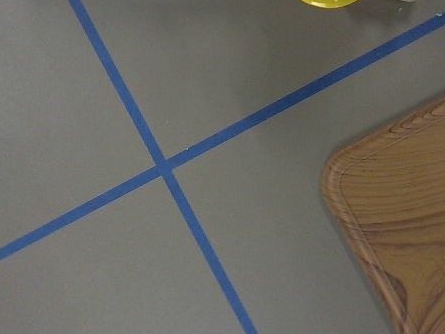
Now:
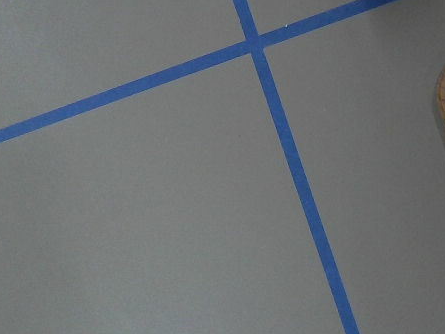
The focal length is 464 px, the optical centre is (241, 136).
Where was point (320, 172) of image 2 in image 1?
[236, 268]
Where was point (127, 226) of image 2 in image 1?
out of view
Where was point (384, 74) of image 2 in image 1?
[275, 178]
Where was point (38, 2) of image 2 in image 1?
out of view
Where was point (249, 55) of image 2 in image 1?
[161, 177]
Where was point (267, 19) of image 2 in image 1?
[171, 145]
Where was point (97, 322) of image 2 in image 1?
out of view
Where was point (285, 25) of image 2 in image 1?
[186, 149]
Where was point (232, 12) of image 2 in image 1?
[141, 144]
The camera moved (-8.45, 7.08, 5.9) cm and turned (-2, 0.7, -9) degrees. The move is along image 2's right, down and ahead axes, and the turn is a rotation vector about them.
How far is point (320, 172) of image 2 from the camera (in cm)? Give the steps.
Match in image 1: (236, 268)
Lens distortion: small
Without the rotation = (236, 268) rotated by (2, -0.7, 9) degrees = (211, 248)
Parallax in x = 211 - 320 = -109 px
Pixels from centre = 211 - 241 = -30 px
Depth = (focal length · move right - pixels from centre · move ahead) / parallax = (464 · (-8.45) - (-30) · 5.9) / (-109) = (-3920.8 - (-177)) / (-109) = -3743.8 / (-109) = 34.3 cm
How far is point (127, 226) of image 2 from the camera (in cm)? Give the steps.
Match in image 1: out of view, so can't triangulate
Depth by eye ≈ 36.0 cm
